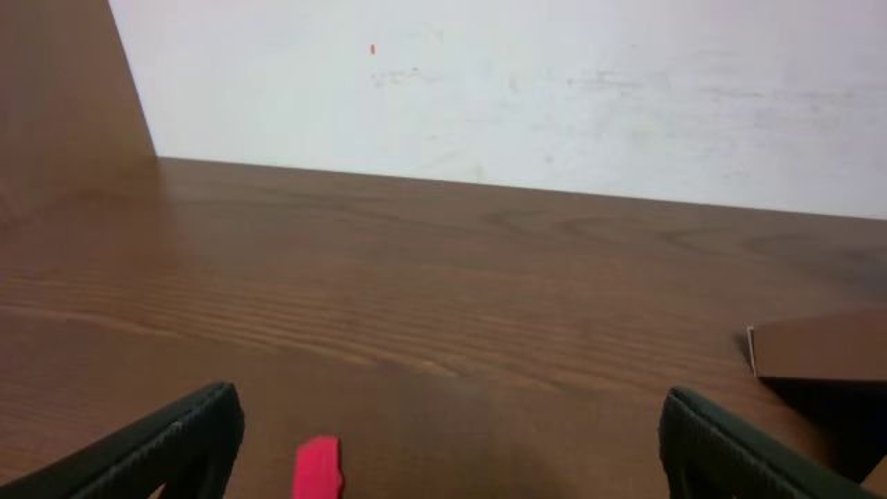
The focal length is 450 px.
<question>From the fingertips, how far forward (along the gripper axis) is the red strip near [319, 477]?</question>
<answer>0.096 m</answer>
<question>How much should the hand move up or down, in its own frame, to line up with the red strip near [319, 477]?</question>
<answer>down 0.150 m</answer>
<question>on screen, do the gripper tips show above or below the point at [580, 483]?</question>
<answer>above</answer>
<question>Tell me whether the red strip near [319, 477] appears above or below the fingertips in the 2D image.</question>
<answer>below</answer>
